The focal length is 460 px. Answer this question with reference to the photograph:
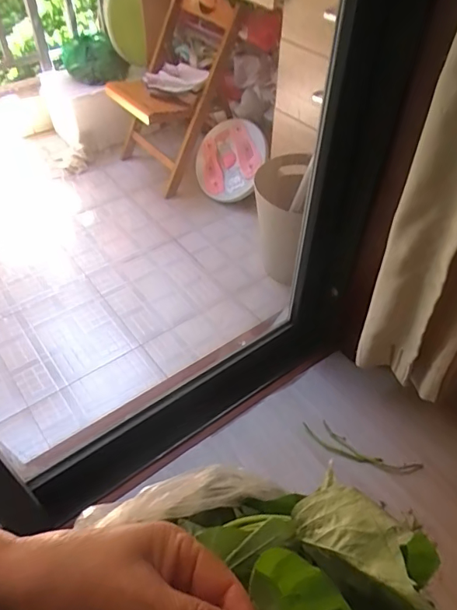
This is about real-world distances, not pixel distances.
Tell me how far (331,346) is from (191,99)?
3.322 ft

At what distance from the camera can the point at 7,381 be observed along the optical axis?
1.112 meters

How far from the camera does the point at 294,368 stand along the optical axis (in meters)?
1.029

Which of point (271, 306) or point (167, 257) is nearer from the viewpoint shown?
point (271, 306)

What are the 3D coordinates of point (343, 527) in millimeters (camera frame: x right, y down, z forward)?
(66, 127, 265)

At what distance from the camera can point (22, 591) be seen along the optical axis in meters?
0.207

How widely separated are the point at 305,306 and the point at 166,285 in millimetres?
472

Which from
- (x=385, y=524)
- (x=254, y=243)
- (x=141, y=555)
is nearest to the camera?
(x=141, y=555)

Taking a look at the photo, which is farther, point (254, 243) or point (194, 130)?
point (194, 130)

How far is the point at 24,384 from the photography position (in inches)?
44.03

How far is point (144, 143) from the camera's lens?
185.9 cm

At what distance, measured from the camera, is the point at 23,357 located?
1.161 meters

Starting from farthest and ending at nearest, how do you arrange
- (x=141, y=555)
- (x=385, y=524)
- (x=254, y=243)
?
(x=254, y=243) → (x=385, y=524) → (x=141, y=555)

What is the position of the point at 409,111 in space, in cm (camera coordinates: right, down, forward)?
(29.6, -31.5, 75.3)

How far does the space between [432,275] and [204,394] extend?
0.485 metres

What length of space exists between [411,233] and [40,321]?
3.211 feet

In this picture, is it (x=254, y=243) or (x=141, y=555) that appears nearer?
(x=141, y=555)

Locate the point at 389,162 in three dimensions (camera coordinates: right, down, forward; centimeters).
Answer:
(28.5, -25.2, 81.7)

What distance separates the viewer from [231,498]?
35.0cm

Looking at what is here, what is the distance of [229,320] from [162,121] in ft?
2.966

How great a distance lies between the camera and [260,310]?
1296 millimetres

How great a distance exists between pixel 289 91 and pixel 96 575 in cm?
146.9

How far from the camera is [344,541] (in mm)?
257
